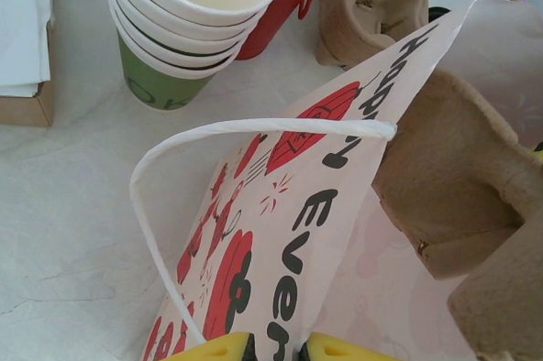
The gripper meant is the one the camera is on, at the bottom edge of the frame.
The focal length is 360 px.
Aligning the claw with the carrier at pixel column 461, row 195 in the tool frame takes 0.07m right and 0.02m up.
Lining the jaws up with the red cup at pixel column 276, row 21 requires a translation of 0.00m right and 0.09m up.
